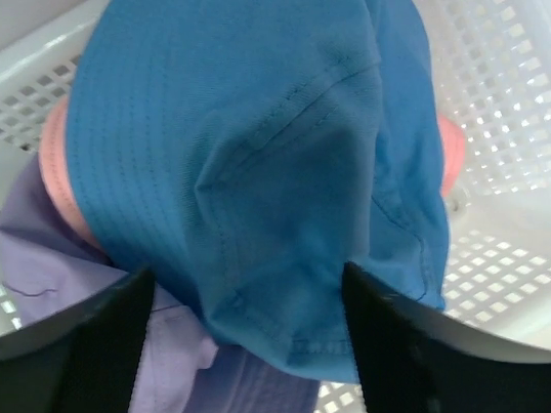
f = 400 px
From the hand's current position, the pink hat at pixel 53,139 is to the left.
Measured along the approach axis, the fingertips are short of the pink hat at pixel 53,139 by 0.073 meters.
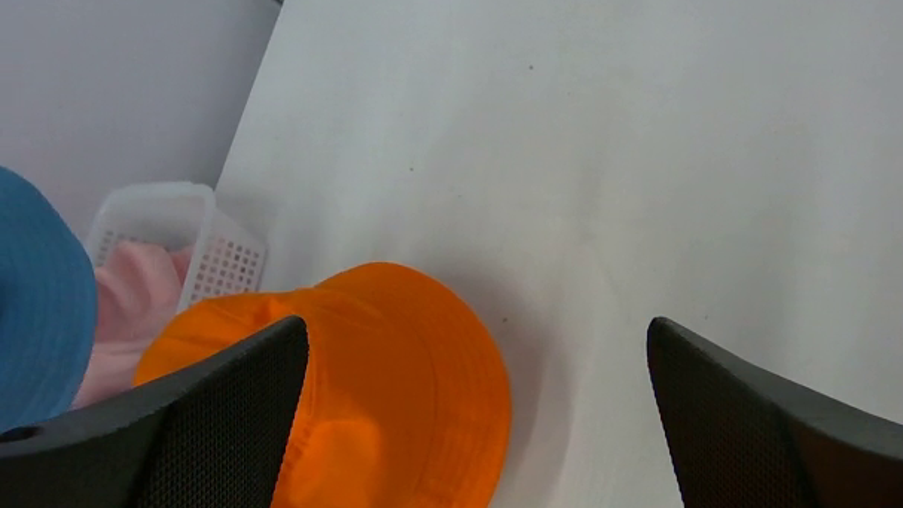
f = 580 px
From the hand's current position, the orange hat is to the left.
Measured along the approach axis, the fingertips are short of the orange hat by 0.034 meters.
